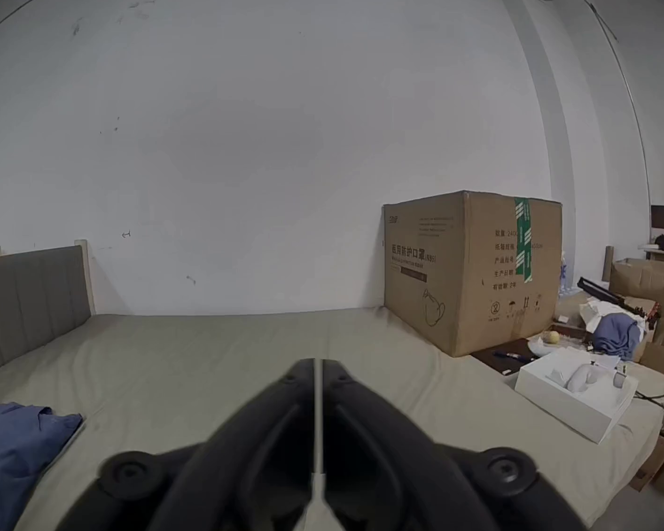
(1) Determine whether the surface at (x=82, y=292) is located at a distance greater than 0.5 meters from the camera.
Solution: yes
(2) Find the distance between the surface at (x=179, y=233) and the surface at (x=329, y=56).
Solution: 1.162 meters
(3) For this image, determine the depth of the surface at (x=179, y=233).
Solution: 1.083 meters
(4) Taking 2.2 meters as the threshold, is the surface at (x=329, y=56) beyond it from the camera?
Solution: no
